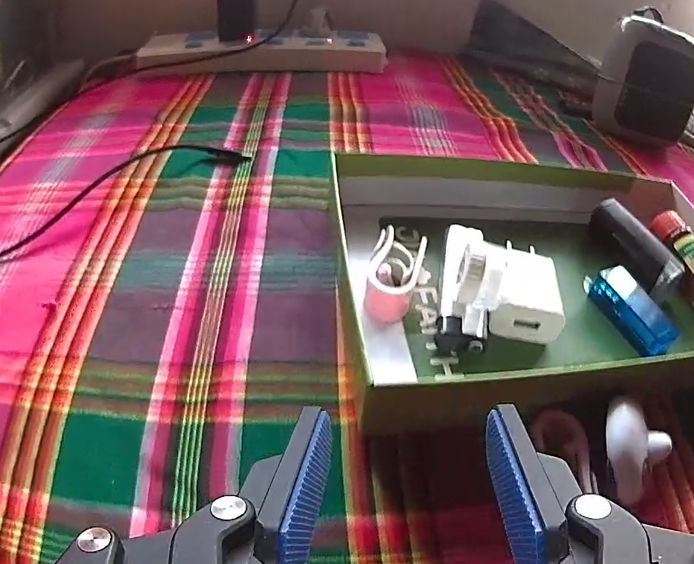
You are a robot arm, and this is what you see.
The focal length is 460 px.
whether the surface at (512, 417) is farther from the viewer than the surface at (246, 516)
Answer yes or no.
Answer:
Yes.
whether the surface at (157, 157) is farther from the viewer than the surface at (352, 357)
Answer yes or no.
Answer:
Yes.
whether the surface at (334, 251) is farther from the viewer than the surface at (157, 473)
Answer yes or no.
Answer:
Yes.
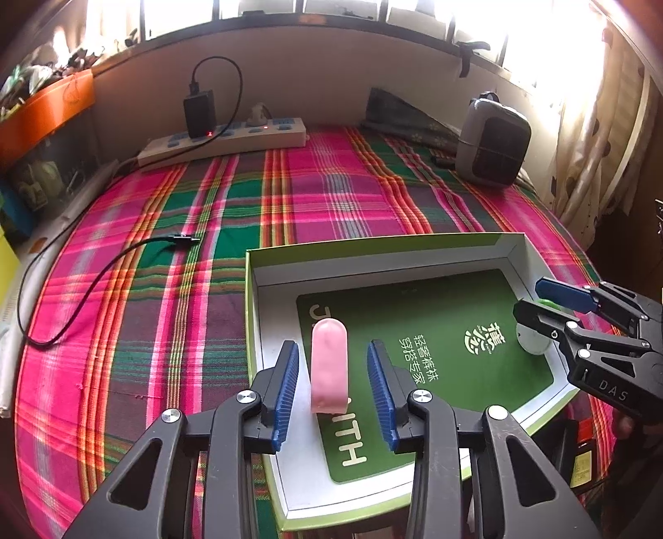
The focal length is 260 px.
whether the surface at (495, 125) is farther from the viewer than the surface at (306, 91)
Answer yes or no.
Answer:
No.
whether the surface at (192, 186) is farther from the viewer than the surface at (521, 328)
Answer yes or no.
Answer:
Yes.
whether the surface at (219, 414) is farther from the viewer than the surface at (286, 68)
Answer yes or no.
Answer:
No.
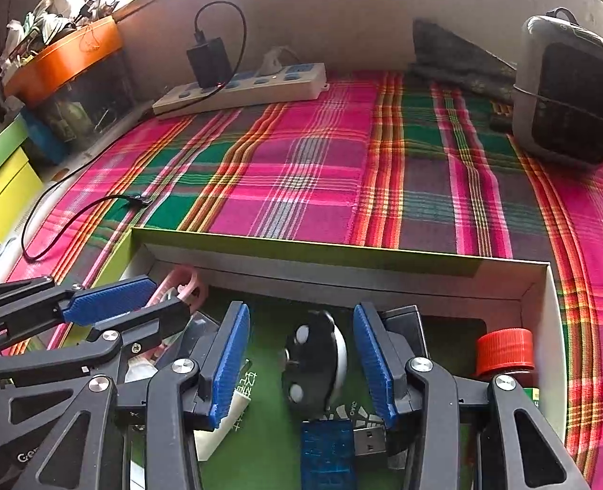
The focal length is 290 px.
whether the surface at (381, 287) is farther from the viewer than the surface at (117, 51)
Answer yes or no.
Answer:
No.
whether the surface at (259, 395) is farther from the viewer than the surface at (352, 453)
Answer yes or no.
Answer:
Yes.
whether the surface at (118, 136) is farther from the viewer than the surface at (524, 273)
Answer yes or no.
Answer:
Yes.
